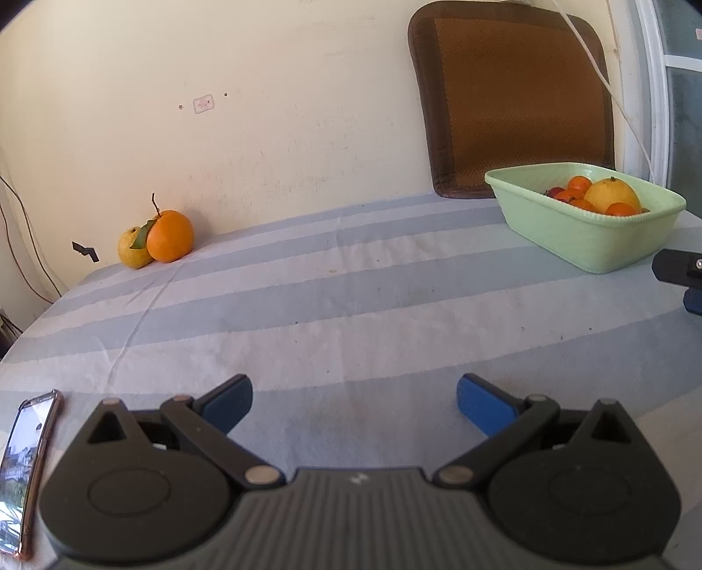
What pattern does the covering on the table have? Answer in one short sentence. It has wide stripes in alternating blue-grey and paler shades.
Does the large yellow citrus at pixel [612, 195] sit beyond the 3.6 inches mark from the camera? yes
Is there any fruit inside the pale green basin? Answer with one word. Yes
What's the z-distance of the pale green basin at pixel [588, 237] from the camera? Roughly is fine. 7 inches
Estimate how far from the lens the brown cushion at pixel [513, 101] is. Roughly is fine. 15 inches
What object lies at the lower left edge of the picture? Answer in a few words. A mobile phone
